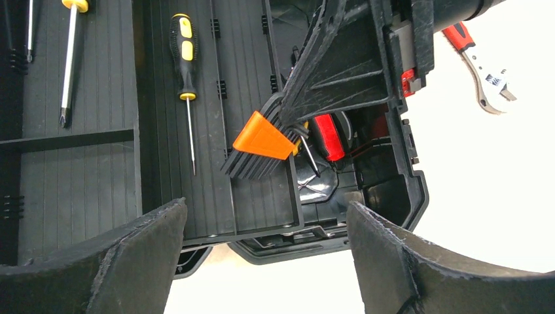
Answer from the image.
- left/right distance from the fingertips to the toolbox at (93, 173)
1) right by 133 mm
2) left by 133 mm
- 2) left by 133 mm
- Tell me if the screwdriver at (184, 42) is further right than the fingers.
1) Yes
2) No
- 2) No
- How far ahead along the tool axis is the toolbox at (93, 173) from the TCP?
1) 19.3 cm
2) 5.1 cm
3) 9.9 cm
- 2) 5.1 cm
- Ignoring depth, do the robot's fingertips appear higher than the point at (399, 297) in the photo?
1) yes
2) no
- 1) yes
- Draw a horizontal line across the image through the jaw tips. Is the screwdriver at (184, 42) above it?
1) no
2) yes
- 2) yes
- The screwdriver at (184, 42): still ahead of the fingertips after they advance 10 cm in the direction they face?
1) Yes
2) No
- 1) Yes
